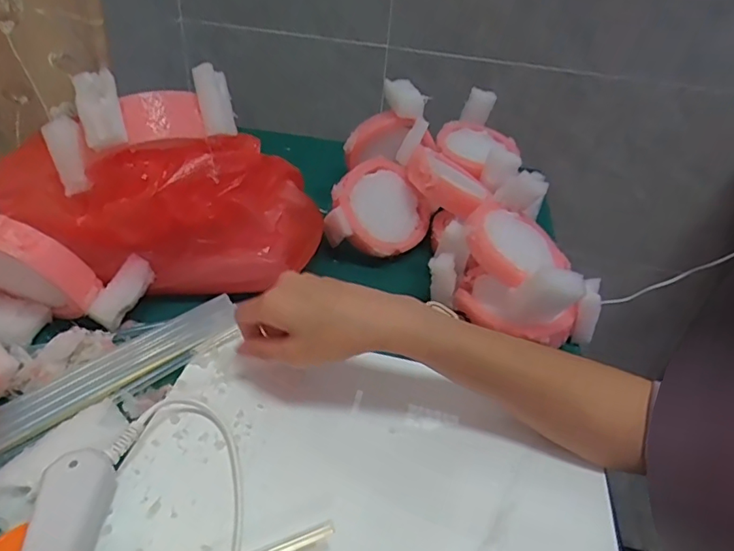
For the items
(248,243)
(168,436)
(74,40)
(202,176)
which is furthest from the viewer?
(74,40)

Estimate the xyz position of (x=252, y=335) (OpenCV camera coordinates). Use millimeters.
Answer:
(-79, 41, 360)

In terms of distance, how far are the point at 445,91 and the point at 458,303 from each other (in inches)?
30.29

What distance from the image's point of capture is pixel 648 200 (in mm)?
1042

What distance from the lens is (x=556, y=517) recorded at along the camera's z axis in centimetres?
31.7

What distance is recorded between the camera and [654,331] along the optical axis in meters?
1.26

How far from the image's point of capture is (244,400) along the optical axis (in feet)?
1.19

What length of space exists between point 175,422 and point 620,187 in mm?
953

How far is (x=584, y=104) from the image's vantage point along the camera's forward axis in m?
1.04

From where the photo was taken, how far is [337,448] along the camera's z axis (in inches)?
13.28

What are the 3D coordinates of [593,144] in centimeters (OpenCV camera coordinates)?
(49.7, -28.8, 115.1)

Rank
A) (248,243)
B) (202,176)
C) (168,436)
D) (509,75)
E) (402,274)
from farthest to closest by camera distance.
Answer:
(509,75)
(402,274)
(248,243)
(202,176)
(168,436)

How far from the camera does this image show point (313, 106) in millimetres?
1113

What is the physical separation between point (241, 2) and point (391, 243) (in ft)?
2.42

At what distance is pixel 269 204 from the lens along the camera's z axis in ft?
1.54

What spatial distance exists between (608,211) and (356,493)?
94.7cm

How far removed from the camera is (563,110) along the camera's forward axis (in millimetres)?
1050

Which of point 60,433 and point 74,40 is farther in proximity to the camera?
point 74,40

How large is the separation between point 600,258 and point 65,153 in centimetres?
110.4

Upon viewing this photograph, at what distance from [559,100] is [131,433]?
993mm

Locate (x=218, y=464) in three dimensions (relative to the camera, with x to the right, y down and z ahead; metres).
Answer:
(-0.092, 0.117, 0.325)

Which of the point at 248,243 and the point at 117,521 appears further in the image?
the point at 248,243

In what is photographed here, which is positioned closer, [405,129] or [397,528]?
[397,528]
